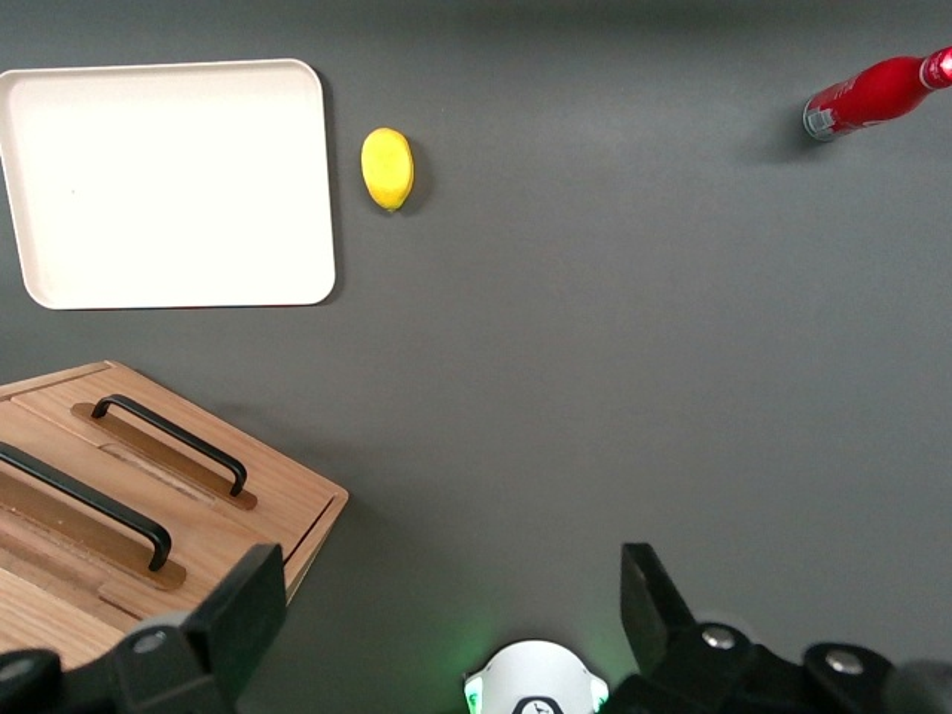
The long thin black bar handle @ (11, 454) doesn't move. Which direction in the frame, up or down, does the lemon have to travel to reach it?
Down.
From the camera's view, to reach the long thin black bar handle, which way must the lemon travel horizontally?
Left.
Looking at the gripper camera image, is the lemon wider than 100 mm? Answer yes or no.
No.
